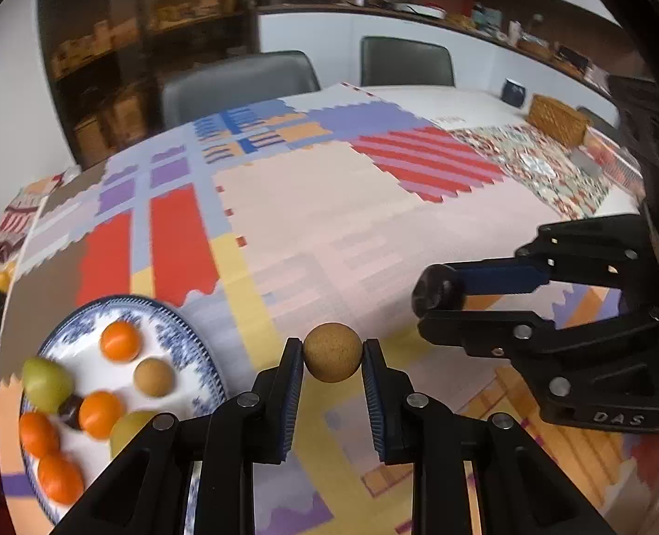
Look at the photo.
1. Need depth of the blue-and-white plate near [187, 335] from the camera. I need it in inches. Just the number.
6.9
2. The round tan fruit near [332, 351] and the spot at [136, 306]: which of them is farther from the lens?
spot at [136, 306]
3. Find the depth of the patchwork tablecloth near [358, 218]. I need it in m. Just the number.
0.271
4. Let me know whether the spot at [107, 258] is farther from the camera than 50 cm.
No.
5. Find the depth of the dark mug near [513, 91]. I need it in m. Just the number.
0.660
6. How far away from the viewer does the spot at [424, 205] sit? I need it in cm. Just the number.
28.8
